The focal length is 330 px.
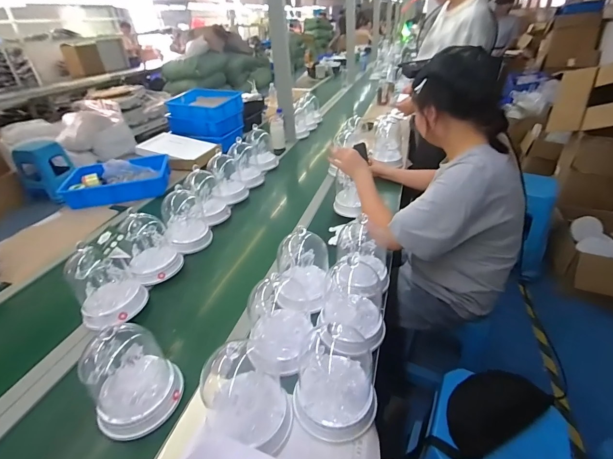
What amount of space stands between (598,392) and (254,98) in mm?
2665

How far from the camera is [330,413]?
565 millimetres

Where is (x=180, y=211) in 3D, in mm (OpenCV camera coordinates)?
(-398, -59, 1028)

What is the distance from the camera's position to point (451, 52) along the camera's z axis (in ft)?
2.917

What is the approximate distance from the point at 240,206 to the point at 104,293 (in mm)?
624

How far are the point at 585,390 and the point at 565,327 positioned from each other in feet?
1.160

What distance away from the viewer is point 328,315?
0.717 m

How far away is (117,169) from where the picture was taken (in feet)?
5.117

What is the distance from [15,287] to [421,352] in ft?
4.468

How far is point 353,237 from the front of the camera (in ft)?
2.780

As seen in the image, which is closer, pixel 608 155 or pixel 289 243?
pixel 289 243

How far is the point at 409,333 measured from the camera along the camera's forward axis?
1.260 metres

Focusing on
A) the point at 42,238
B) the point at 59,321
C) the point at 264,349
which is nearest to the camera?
the point at 264,349

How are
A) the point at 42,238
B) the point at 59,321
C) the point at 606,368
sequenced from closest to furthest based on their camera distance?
the point at 59,321
the point at 42,238
the point at 606,368

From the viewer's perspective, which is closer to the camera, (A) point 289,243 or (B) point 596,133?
(A) point 289,243

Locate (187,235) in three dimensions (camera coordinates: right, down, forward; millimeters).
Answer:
(-390, 19, 1071)

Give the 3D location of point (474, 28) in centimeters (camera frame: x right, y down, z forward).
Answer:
(75.0, -90.0, 143.7)

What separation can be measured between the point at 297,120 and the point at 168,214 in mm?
1283

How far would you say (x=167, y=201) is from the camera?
1.023 m

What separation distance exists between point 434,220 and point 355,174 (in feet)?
0.927

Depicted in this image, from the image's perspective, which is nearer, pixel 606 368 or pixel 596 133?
pixel 606 368

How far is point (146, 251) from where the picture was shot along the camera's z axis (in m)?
0.990

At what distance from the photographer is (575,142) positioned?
216.6cm
